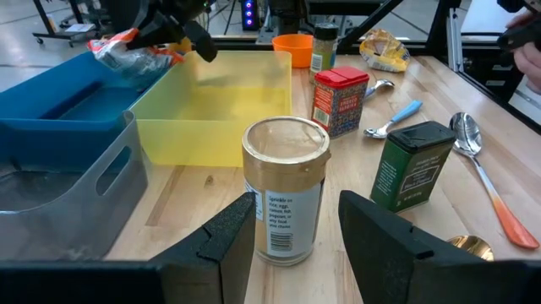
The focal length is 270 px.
From where the fingers are now, what move reaches the grey bin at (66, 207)? Give all three directions. Report lengths in cm. No need to be exact. Answer in JSON. Positive means left and up and forward.
Answer: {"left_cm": 15, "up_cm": -4, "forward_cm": 6}
What's the depth to the tan-lidded jar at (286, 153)? Report lengths in cm. No need to be exact. Answer in JSON.
Answer: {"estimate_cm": 17}
